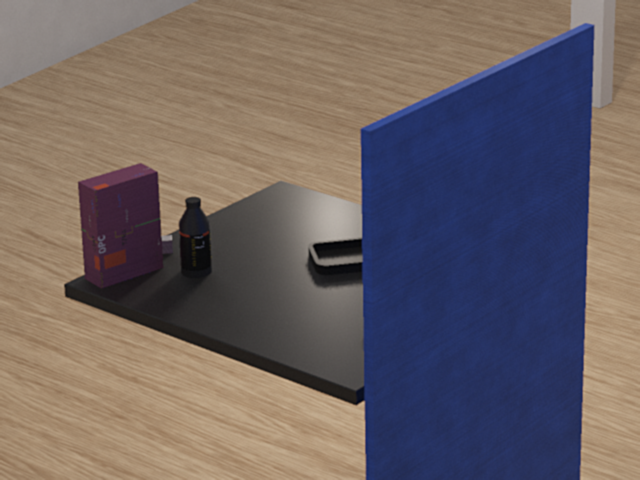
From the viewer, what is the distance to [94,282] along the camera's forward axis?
421.4cm

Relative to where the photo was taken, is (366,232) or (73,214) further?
(73,214)

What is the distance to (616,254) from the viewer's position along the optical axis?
6.18 m

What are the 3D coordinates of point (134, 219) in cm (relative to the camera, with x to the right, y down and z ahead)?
(-35.3, -3.9, 419.6)

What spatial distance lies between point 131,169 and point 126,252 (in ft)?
0.52

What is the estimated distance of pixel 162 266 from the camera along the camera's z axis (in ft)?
14.03

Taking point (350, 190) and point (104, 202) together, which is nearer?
point (104, 202)

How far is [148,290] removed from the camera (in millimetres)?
4188

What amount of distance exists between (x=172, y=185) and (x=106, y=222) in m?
2.55

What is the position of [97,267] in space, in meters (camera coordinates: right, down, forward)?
(-0.423, 0.052, 4.188)

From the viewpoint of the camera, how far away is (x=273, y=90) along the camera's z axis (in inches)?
292.91

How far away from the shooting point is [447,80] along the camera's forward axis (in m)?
7.49

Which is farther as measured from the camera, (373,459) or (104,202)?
(104,202)

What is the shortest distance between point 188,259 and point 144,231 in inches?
3.94

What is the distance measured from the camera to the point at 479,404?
159.13 inches

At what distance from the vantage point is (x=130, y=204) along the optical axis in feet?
13.71

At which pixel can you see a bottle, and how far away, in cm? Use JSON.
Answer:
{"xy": [195, 240], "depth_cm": 420.1}

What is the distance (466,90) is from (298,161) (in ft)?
10.25
